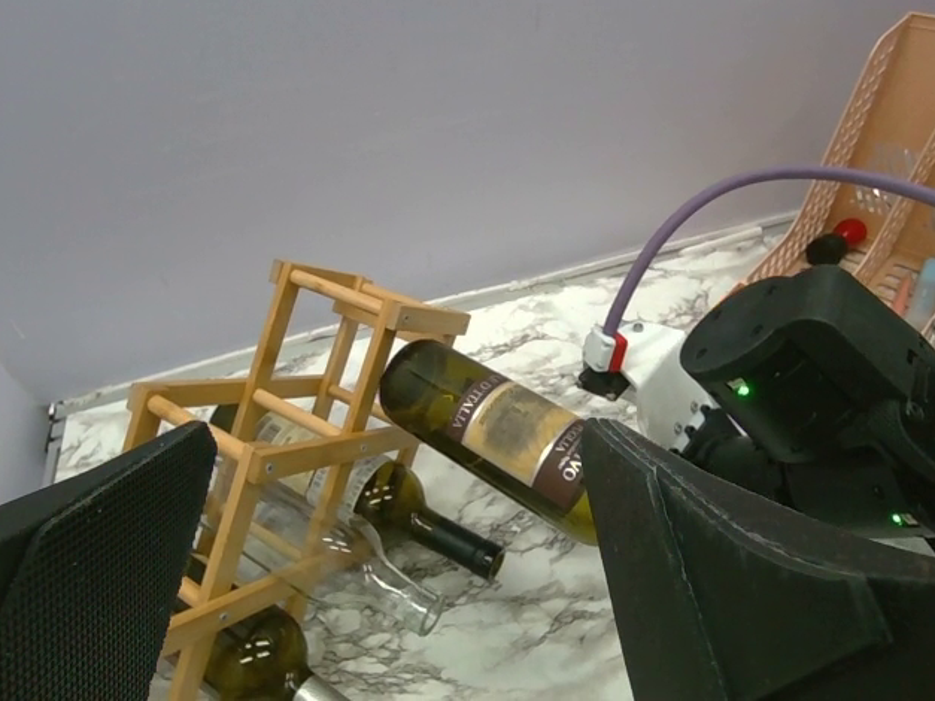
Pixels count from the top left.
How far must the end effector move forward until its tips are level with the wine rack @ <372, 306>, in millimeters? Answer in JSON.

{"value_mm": 259}

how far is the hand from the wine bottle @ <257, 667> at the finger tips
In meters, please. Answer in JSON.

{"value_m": 0.37}

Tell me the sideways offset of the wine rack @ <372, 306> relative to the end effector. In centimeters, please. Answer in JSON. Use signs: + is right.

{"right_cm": -3}

